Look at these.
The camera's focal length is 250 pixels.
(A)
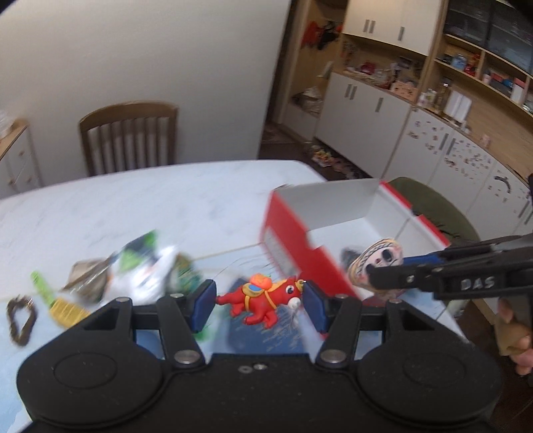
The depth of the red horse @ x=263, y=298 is 0.147 m.
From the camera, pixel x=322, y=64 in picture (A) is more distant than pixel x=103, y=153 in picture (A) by 1.517 m.
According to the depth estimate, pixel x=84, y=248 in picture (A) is 0.343 m from the camera.
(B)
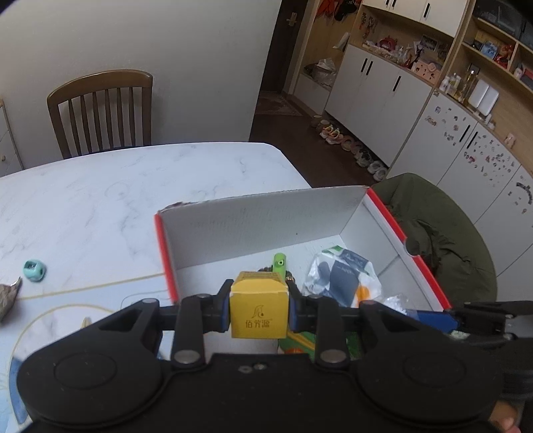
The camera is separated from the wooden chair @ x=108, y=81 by 0.699 m.
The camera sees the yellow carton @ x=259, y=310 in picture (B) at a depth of 0.121 m.
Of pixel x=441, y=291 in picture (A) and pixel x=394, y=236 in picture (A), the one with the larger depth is pixel x=394, y=236 in picture (A).
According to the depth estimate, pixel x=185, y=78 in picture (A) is 0.988 m from the camera.
